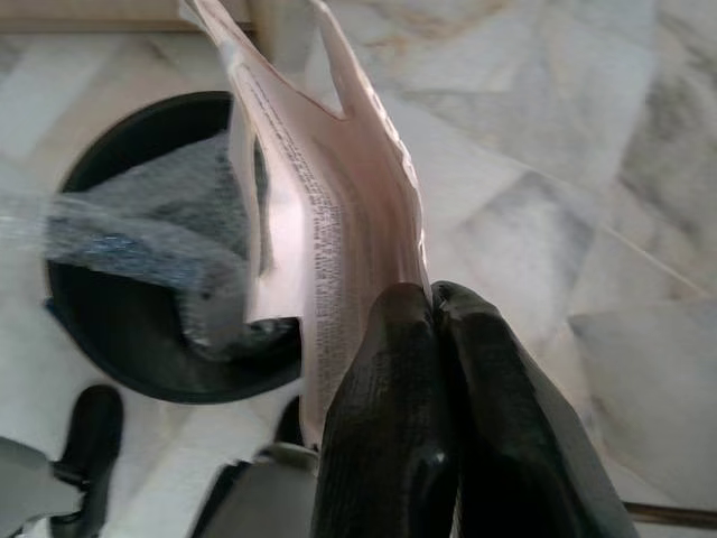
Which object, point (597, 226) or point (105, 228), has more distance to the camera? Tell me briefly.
Point (597, 226) is more distant.

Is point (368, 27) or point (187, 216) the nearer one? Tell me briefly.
It's point (187, 216).

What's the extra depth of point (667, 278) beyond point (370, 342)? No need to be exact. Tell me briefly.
It's 24 in deeper.

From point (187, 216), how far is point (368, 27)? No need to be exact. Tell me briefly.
Just about 21 in.

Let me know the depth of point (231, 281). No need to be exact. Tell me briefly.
About 18 in.

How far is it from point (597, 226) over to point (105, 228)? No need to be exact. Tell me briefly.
I'd say 26 in.

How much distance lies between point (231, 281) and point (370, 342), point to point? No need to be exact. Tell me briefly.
Somewhere around 16 in.

